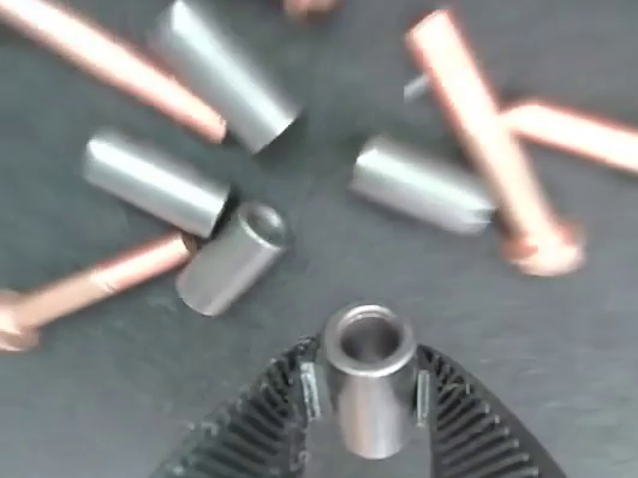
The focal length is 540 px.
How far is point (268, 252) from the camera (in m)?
0.164
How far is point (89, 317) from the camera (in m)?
0.194
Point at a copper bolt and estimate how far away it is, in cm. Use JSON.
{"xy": [543, 245], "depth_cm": 15.3}
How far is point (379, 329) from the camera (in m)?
0.124
